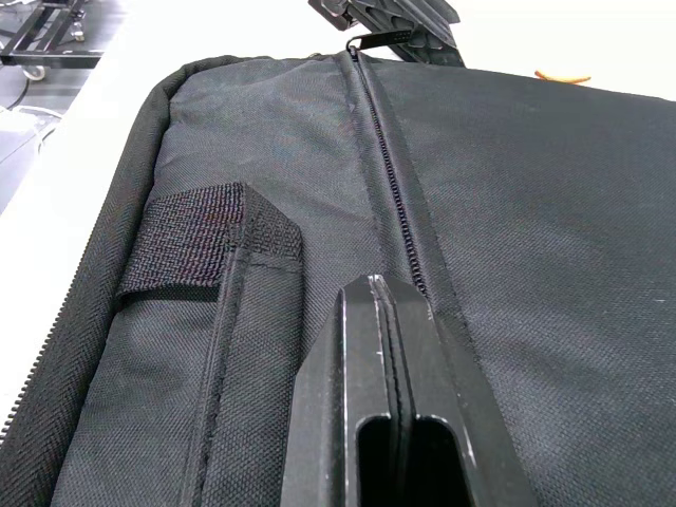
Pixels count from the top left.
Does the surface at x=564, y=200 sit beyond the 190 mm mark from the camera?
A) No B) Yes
A
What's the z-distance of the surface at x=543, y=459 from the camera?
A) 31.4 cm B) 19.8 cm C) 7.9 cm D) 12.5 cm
C
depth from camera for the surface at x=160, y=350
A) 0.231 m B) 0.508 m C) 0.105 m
C
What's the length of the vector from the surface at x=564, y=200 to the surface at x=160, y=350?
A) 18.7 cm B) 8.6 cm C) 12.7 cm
C
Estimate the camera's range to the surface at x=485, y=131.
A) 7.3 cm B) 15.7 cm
B
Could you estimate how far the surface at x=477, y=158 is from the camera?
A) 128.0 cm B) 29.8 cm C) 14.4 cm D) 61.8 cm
C
